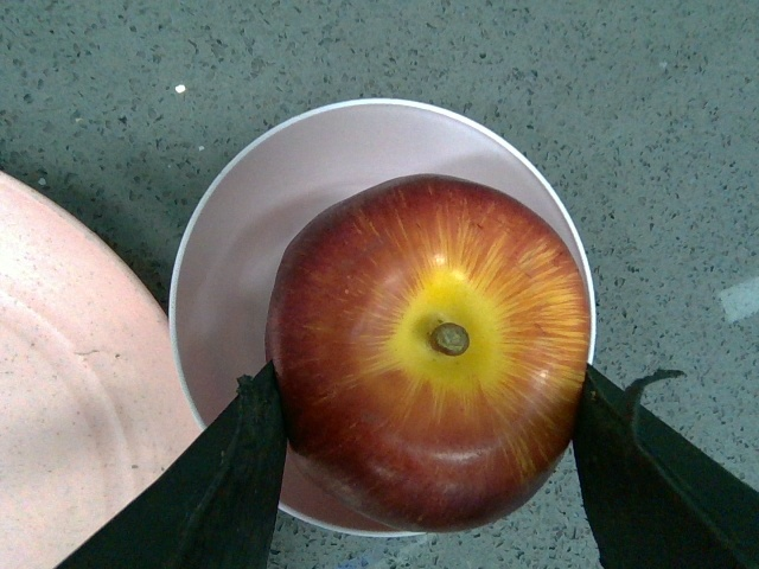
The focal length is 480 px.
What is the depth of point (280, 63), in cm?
17.6
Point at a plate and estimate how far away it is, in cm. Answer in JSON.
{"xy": [96, 415], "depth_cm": 13.9}
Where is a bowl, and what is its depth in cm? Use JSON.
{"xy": [359, 135], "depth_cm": 13.9}
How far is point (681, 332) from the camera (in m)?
0.198
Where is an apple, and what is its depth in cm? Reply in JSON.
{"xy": [428, 323], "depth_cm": 8.9}
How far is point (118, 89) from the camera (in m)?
0.160
